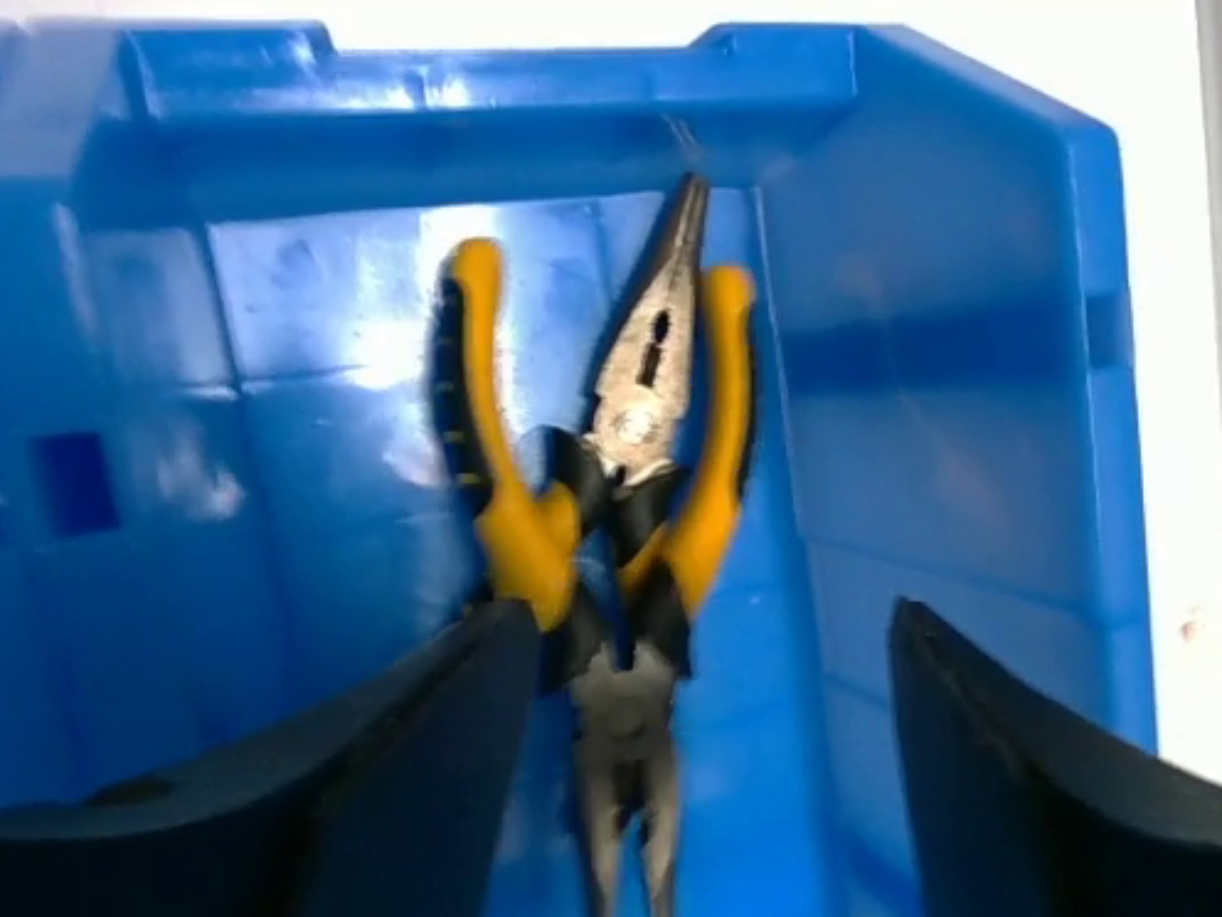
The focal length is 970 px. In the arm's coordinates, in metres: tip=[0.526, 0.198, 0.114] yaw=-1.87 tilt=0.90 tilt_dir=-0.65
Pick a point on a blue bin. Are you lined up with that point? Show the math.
Blue bin: at (296, 550)
Spot straight below the gripper: (590, 571)
Error right in the image ≈ -0.061 m
Error up in the image ≈ 0.005 m
Image right, in the arm's axes = (cos(yaw), sin(yaw)) = (cos(-1.87), sin(-1.87)) = (-0.295, -0.956)
Image up, in the arm's axes = (-sin(yaw), cos(yaw)) = (0.956, -0.295)
Move = error right × image right + error up × image up = -0.061 × (-0.295, -0.956) + 0.005 × (0.956, -0.295) = (0.023, 0.057) m
Goal = tip + move = (0.526, 0.198) + (0.023, 0.057) = (0.549, 0.255) m
Length of the move = √(0.023² + 0.057²) = 0.061 m
Lined up (within 0.02 m)? 0.061 ≥ 0.02, so no
